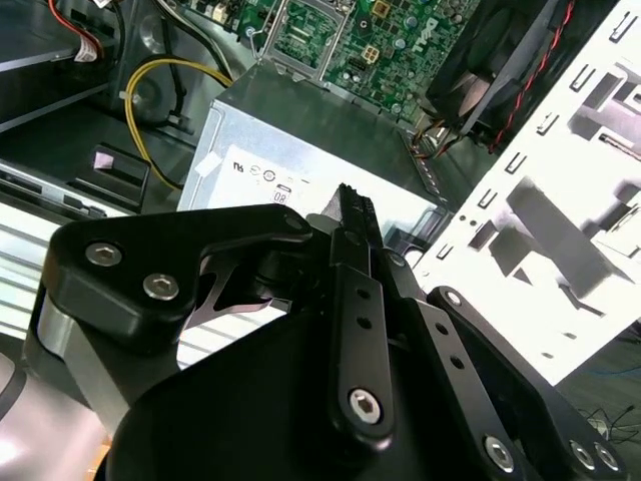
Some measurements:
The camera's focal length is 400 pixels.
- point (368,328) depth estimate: 8.4 cm
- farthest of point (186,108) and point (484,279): point (484,279)
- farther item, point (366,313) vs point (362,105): point (362,105)
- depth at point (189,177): 22.0 cm
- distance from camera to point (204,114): 35.2 cm
